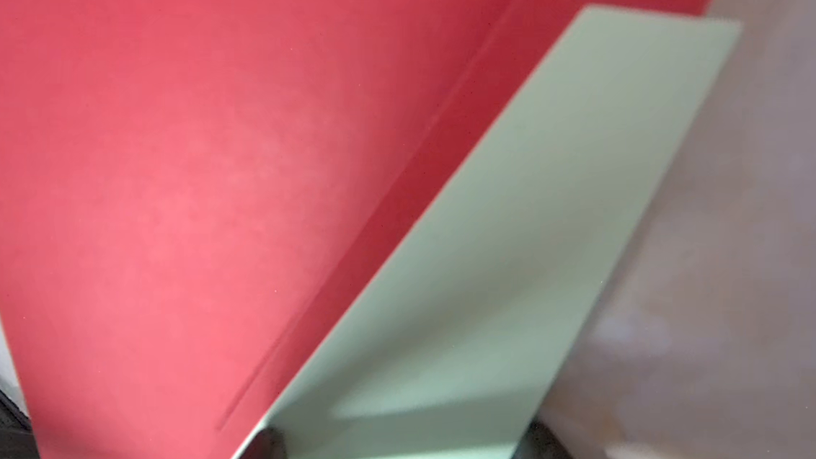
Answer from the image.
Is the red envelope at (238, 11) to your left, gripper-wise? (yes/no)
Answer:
yes
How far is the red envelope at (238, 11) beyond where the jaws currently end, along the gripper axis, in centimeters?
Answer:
0.8 cm
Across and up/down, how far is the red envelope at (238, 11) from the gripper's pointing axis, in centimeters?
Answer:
left 2.4 cm and up 7.7 cm
